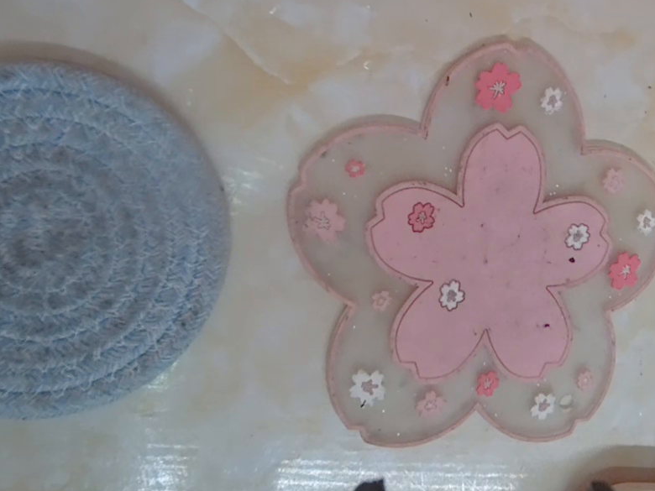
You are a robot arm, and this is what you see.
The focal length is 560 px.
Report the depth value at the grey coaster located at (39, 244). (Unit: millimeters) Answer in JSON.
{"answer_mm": 213}

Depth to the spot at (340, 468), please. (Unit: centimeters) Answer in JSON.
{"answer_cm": 24}

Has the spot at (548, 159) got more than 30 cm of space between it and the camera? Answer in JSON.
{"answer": false}

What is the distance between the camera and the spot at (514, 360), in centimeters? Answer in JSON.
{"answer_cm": 23}

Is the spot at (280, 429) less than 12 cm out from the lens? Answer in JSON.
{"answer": false}

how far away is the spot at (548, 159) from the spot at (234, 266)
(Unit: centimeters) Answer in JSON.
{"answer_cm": 12}

